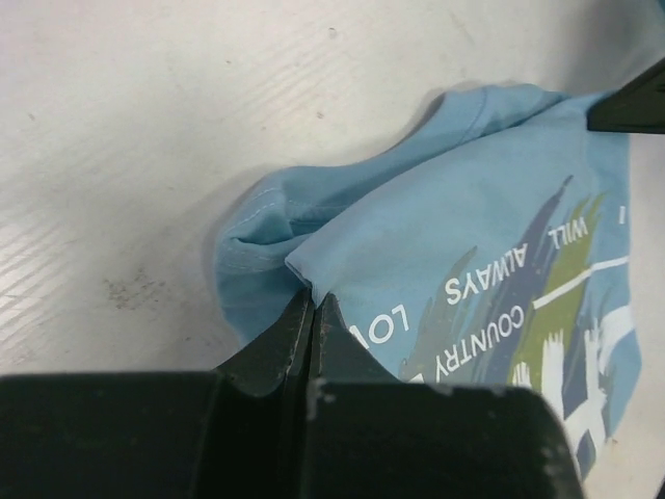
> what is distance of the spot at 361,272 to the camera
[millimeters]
164
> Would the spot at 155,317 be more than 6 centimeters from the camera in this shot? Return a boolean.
true
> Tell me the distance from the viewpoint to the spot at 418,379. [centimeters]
18.2
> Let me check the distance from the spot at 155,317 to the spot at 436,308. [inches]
4.7
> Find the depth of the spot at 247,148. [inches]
6.6
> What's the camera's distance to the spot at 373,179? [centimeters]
19.1
